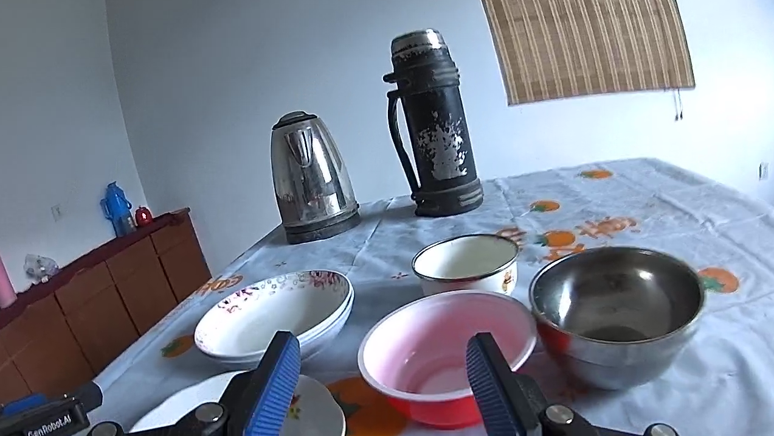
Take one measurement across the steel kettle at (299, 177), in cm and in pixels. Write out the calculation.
Physical size ≈ 14.6 cm
Endpoints: (274, 185), (344, 165)
Apparent size = √((344 − 274)² + (185 − 165)²) = 73 px
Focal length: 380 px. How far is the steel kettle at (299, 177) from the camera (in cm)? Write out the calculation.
Depth = focal length × physical size / apparent size = 380 × 14.6 / 73 = 76.0 cm
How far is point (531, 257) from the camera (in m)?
0.422
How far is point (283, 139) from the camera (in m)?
0.678
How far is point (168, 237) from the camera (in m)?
2.173
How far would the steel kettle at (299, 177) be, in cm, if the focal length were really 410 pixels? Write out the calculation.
Depth = focal length × physical size / apparent size = 410 × 14.6 / 73 = 82.0 cm
